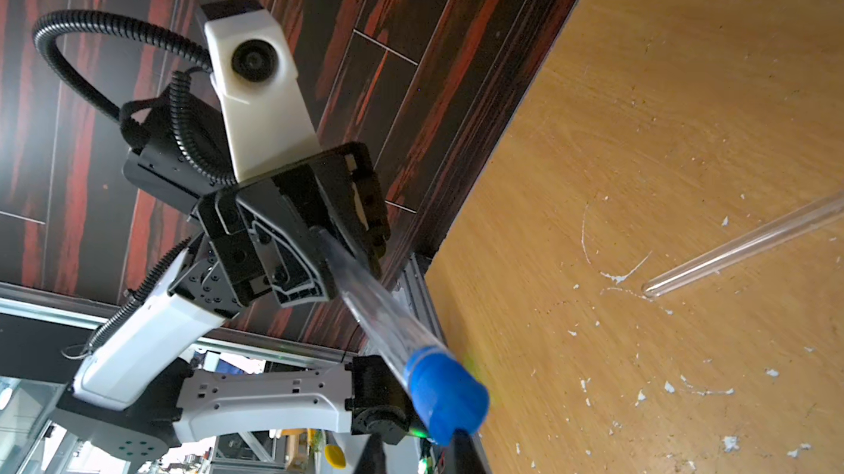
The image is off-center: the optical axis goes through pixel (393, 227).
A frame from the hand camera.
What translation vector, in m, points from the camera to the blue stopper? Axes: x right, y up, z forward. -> (0.012, -0.044, 0.108)
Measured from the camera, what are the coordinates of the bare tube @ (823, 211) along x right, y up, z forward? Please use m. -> (0.274, 0.008, 0.264)
